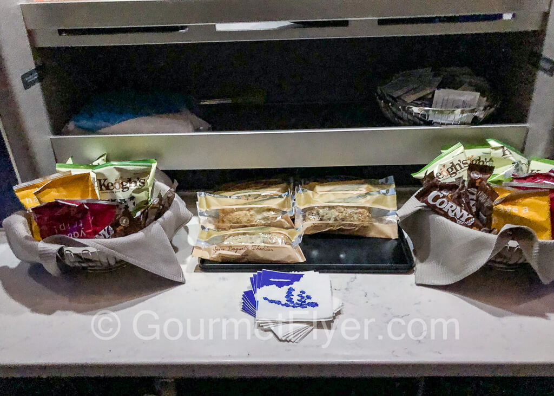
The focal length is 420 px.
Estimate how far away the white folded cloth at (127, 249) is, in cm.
69.6
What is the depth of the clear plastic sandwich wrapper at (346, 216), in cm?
81.4
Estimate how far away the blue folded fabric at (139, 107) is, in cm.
91.0
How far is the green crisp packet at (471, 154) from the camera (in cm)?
78.5
